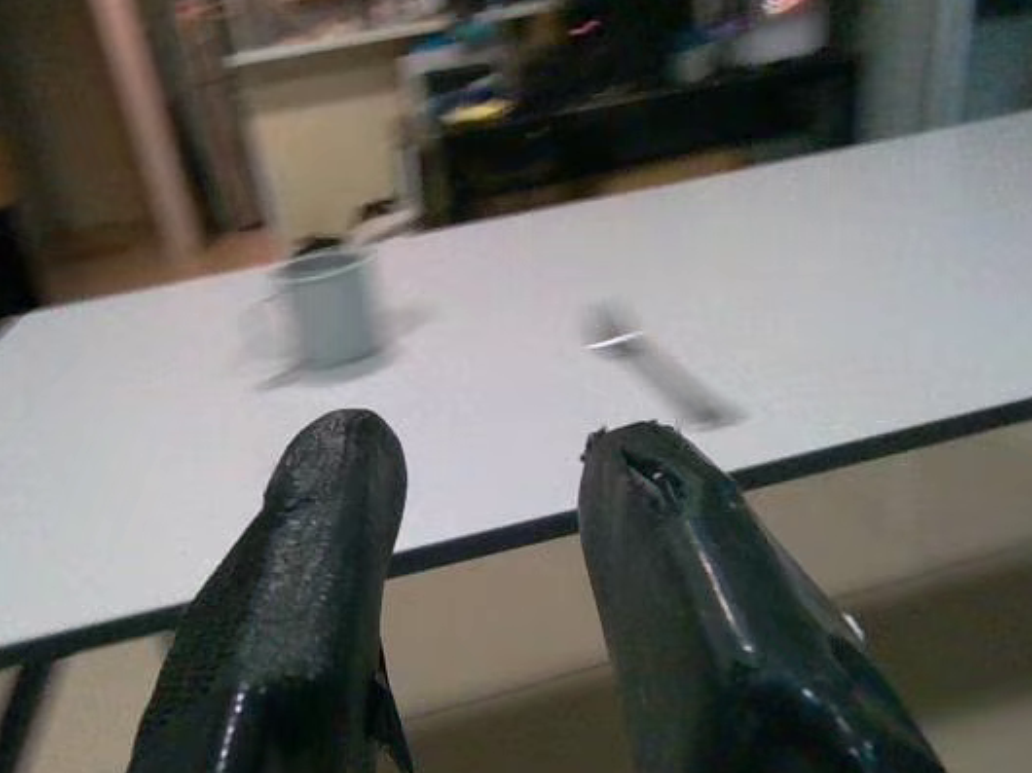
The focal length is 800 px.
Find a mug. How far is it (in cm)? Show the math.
Pixel: (322, 285)
Opposite edges: (289, 314), (372, 303)
Size in pixels = √((372 − 289)² + (314 − 303)²) = 84 px
True size ≈ 6.3 cm
Distance from the camera = focal length × true size ÷ size in pixels = 800 × 6.3 ÷ 84 = 60.0 cm
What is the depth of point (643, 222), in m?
0.871
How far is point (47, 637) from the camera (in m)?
0.366
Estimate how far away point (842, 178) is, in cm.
90.7
